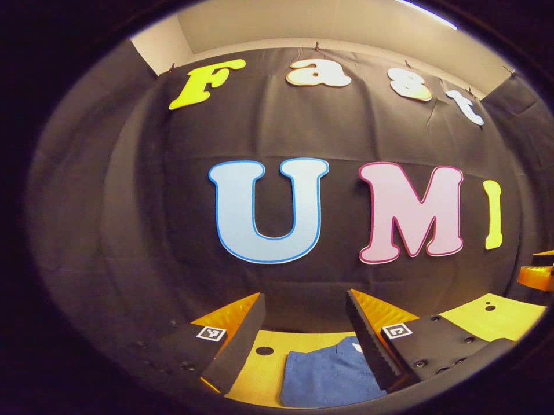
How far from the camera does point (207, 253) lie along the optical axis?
1.737 ft

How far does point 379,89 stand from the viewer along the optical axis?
432 mm

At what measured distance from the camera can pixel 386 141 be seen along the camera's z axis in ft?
1.417

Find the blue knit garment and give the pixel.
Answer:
[329, 376]

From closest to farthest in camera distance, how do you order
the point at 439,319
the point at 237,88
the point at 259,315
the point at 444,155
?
the point at 439,319 → the point at 259,315 → the point at 444,155 → the point at 237,88

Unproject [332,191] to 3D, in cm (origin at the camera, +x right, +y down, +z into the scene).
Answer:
(14.2, -4.8, 46.1)

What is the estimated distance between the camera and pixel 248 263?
0.509 m

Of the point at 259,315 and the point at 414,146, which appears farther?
the point at 414,146

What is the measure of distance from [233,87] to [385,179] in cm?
61.6

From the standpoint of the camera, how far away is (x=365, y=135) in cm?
44.5

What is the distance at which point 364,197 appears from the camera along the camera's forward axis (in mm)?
444

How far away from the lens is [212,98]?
21.13 inches

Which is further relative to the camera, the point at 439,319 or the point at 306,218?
the point at 306,218

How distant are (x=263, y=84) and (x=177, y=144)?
377mm

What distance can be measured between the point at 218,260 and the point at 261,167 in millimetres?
333

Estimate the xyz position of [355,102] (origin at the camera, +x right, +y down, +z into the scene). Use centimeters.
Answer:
(22.7, -37.3, 44.9)

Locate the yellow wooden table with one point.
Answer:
[491, 321]

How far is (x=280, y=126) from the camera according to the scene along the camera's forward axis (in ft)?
1.605

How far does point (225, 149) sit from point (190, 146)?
0.144 meters
